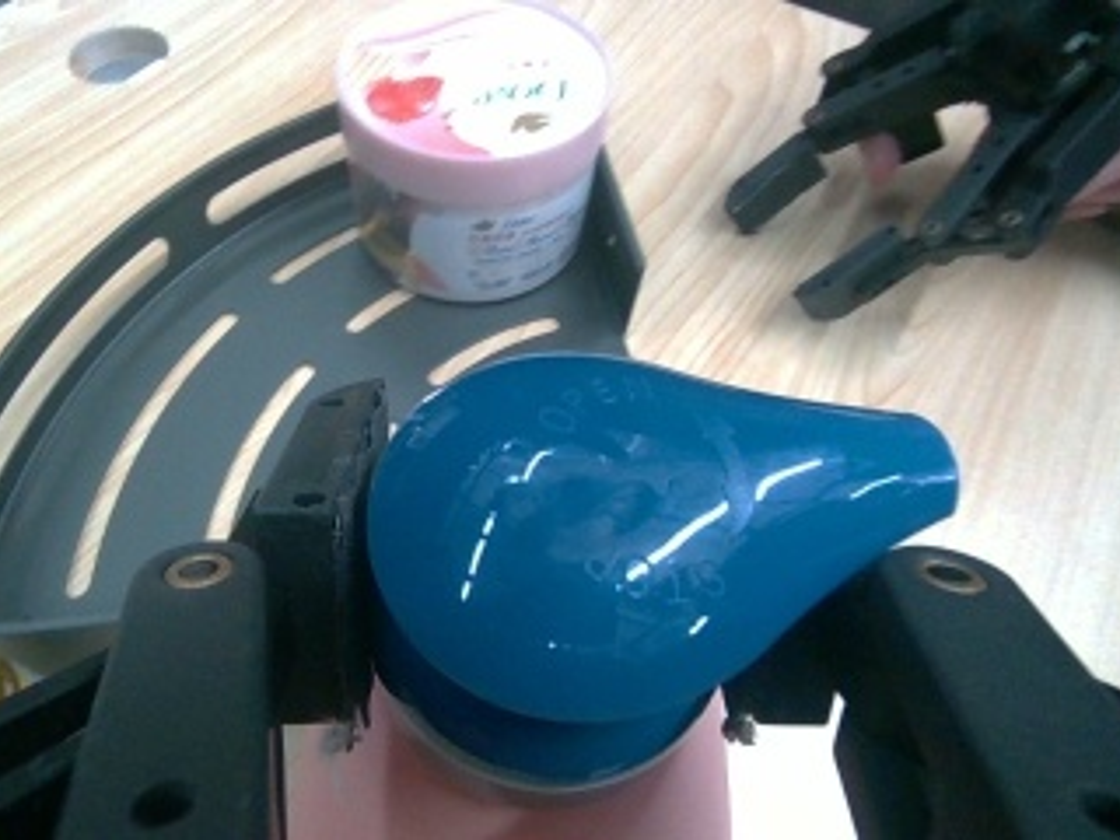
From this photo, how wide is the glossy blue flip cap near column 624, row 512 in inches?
roughly 1.8 inches

